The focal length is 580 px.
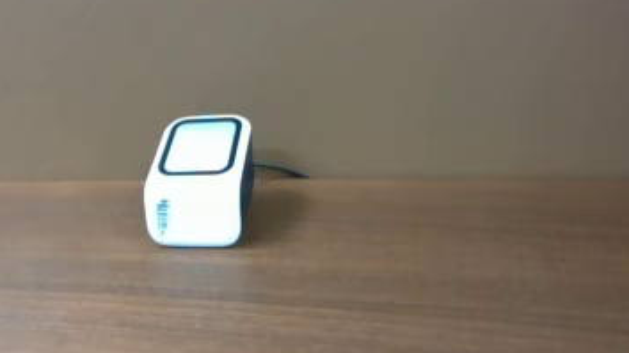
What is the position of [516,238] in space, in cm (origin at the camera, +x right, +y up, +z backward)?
(16.3, -5.2, -50.6)

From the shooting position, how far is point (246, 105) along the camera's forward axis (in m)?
0.62

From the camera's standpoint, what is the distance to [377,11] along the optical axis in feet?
1.86

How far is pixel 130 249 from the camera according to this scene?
51.3cm

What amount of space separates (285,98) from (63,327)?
12.80 inches

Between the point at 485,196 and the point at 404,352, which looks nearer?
the point at 404,352

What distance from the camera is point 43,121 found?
0.65 metres

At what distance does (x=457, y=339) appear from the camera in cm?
38.9

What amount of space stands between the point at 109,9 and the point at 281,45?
188mm

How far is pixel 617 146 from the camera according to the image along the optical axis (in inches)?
23.67

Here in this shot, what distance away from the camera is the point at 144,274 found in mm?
473

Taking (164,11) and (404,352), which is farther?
(164,11)

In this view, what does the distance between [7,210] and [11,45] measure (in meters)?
0.19

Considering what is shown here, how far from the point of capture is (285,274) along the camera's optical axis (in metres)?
0.47

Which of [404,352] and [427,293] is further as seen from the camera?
[427,293]

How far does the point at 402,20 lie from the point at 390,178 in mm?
165

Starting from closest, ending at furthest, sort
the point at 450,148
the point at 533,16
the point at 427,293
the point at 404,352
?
the point at 404,352 → the point at 427,293 → the point at 533,16 → the point at 450,148

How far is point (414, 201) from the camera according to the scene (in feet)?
1.90

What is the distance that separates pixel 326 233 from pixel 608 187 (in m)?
0.27

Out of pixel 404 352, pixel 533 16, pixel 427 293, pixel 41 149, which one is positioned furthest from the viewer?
pixel 41 149

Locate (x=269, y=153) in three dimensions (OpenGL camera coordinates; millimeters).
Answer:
(-52, 26, -643)

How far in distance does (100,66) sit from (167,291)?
300 millimetres

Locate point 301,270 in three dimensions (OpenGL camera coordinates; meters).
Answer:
(-0.012, -0.077, -0.473)
